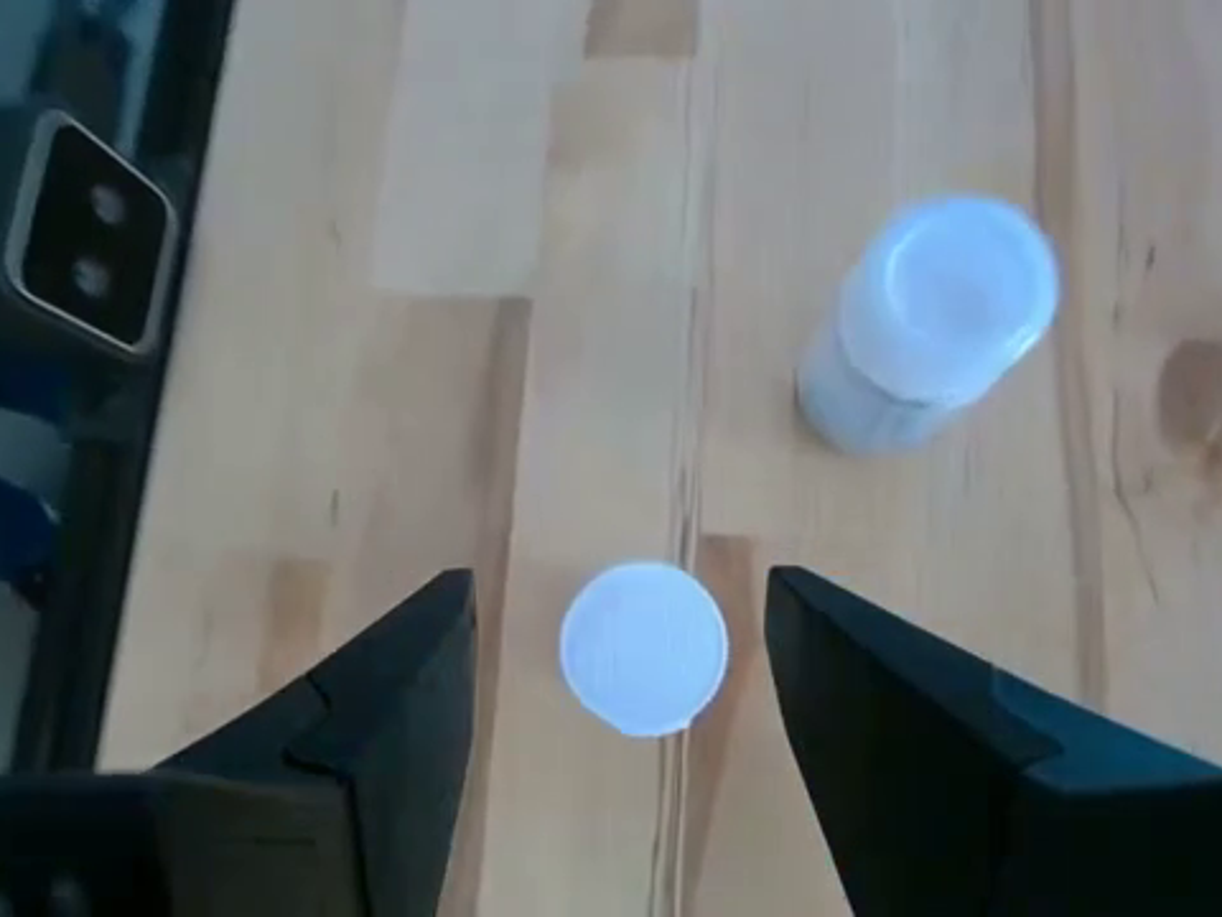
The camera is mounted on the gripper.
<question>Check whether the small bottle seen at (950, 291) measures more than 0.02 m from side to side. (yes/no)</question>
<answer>Yes.</answer>
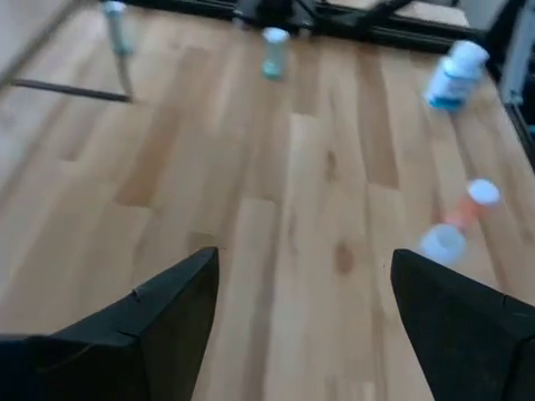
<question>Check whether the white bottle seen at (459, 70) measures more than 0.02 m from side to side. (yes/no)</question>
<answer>Yes.</answer>
